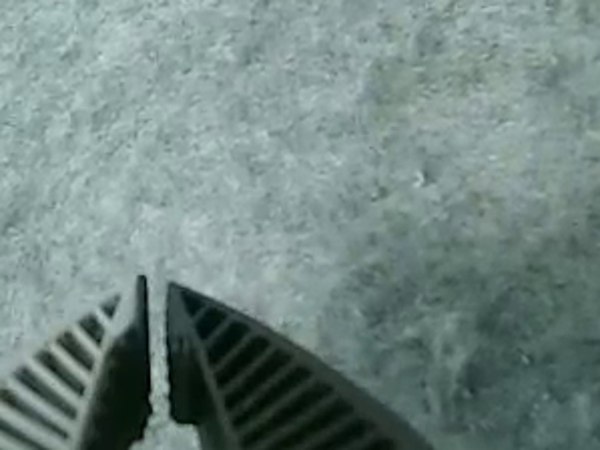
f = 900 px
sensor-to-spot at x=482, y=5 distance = 19.8 cm.
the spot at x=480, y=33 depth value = 19.6 cm.
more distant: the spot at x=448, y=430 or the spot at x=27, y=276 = The spot at x=27, y=276.
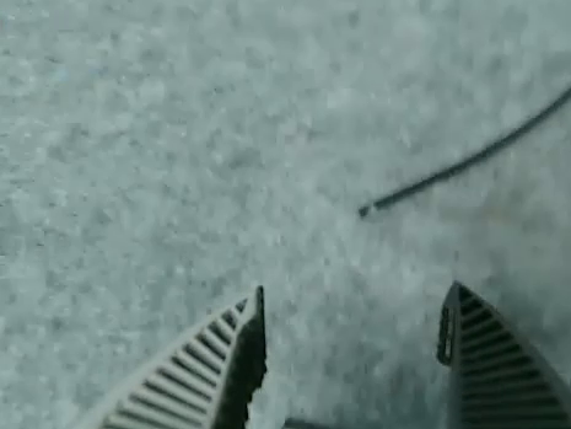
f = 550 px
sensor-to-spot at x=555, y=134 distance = 21.5 cm.
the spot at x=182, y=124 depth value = 23.2 cm.
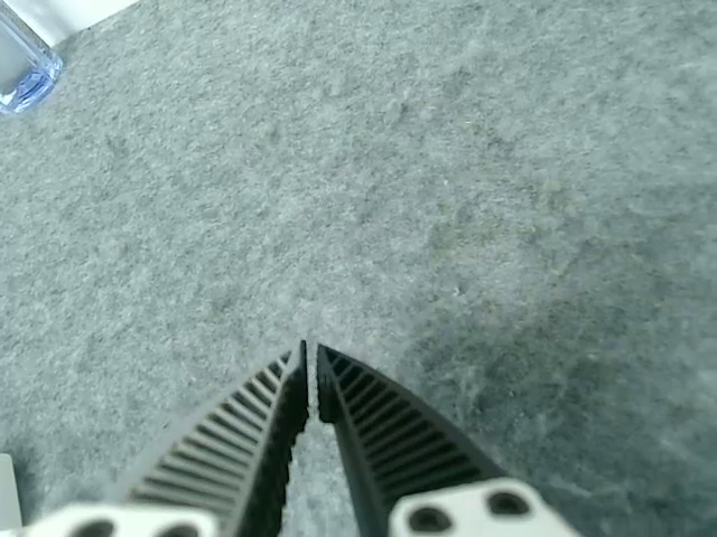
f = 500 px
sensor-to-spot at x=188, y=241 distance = 24.7 cm.
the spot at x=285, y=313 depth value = 20.9 cm.
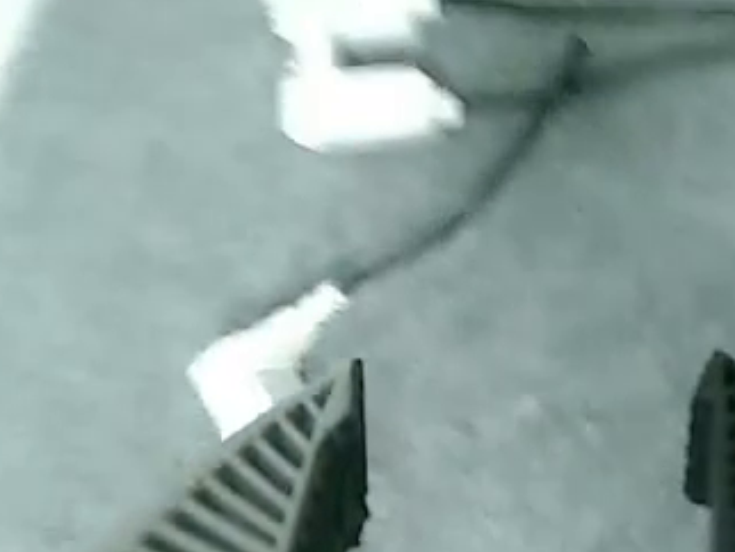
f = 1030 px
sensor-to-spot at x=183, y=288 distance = 41.2 cm.
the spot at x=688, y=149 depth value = 32.9 cm.
